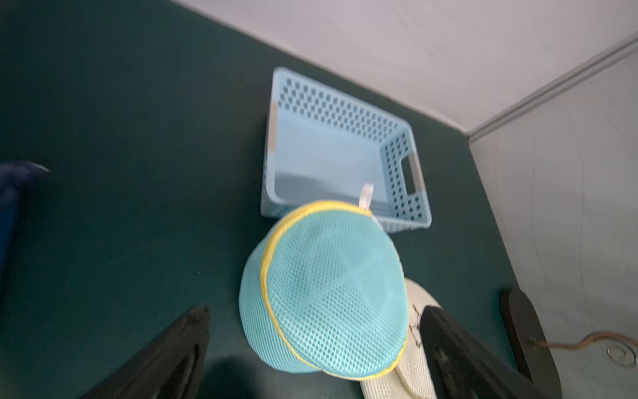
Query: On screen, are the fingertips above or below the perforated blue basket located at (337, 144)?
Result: Below
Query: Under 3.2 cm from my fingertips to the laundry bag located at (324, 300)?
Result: No
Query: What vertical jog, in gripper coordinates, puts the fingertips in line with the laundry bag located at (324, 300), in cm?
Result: 6 cm down
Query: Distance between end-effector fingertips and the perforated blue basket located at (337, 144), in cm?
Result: 40 cm
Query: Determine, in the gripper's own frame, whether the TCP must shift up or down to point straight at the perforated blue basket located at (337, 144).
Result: Down
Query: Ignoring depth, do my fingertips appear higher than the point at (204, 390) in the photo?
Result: Yes
